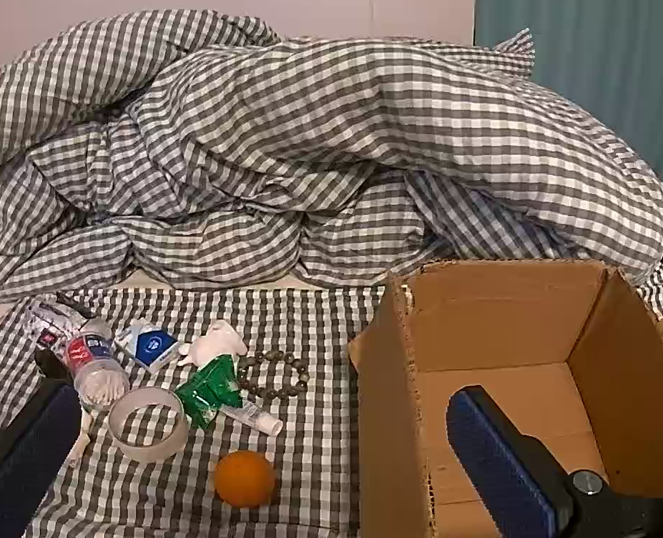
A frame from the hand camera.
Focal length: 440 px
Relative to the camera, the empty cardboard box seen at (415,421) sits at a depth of 0.27 m.
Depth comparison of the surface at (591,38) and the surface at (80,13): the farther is the surface at (591,38).
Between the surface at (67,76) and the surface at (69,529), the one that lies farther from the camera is the surface at (67,76).
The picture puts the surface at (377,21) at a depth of 1.20 m.
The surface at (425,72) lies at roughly 0.43 m from the camera.
